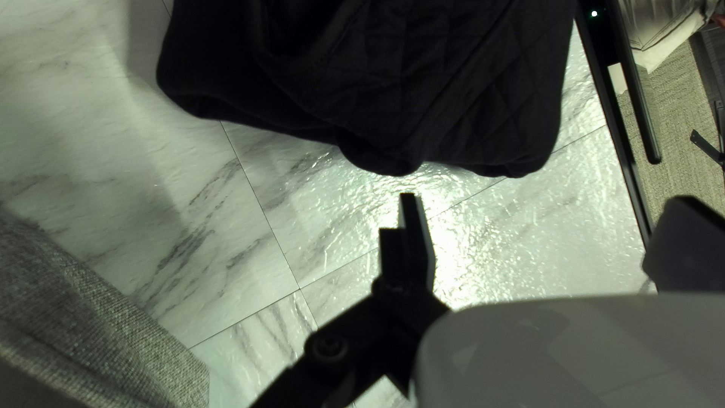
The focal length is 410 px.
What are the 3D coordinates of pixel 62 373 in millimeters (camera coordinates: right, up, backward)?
(-95, -50, -127)

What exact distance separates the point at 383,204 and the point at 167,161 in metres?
0.142

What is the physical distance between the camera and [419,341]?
0.271 feet

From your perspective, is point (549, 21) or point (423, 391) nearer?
point (423, 391)

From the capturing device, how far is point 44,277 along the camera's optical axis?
0.156 meters

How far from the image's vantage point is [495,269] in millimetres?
329

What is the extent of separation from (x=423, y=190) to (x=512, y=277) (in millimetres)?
109

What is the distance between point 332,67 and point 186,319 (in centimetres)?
17.3

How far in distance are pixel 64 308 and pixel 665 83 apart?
2.295 meters

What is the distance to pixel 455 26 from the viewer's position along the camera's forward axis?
0.201 metres

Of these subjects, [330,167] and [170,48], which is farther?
[330,167]

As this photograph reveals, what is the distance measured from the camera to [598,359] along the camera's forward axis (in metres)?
0.065

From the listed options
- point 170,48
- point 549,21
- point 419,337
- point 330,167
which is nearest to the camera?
point 419,337

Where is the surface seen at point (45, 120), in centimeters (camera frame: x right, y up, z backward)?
(-17.1, 5.0, -21.8)

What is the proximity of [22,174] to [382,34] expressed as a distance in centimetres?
20.1

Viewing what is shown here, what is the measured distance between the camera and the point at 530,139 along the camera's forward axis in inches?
9.45

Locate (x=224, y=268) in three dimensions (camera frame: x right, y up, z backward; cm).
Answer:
(-8.7, -3.4, -25.3)

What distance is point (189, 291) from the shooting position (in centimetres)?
24.6

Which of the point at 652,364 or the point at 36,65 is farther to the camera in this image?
the point at 36,65

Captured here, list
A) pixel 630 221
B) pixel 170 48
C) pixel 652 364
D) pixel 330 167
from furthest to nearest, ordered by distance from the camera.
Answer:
1. pixel 630 221
2. pixel 330 167
3. pixel 170 48
4. pixel 652 364

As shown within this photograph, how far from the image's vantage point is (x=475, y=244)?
1.054ft

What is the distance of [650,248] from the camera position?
14.6cm

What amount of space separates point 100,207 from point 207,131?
0.073 m
